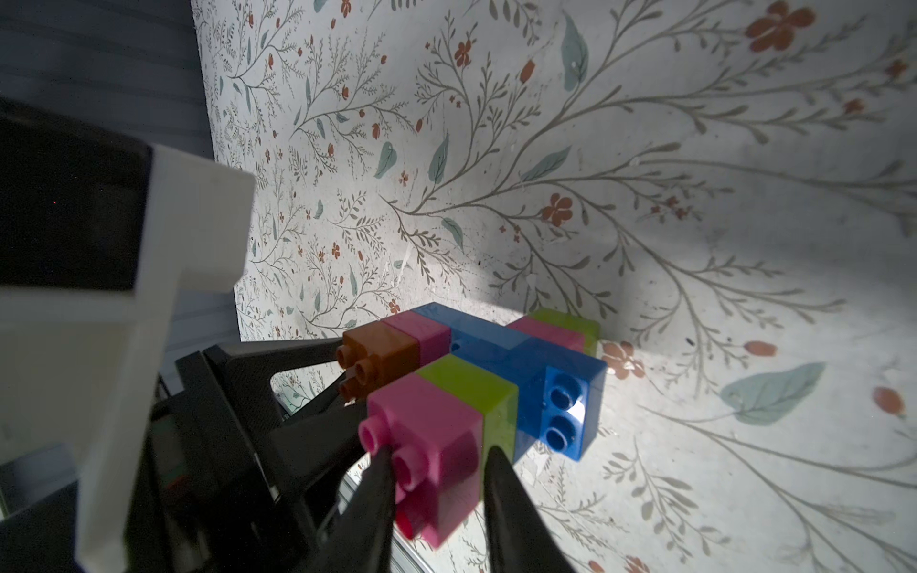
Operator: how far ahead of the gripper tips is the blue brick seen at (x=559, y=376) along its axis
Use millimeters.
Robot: Only counting the approach direction, the blue brick seen at (x=559, y=376) is forward of the fingertip plane by 27 millimeters.
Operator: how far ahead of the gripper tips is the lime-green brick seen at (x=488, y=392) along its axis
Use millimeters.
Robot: Only counting the approach direction, the lime-green brick seen at (x=488, y=392) is forward of the fingertip plane by 14 millimeters.
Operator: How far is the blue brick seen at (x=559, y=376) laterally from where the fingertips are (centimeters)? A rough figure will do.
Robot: To line the gripper up with the blue brick seen at (x=559, y=376), it needs to move 4 centimeters to the right.
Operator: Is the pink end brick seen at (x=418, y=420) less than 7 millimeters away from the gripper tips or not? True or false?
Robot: False.
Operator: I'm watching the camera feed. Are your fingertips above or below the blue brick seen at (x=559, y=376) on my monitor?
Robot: The fingertips appear below the blue brick seen at (x=559, y=376) in the camera image.
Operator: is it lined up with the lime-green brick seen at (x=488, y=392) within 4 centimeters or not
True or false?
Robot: True.
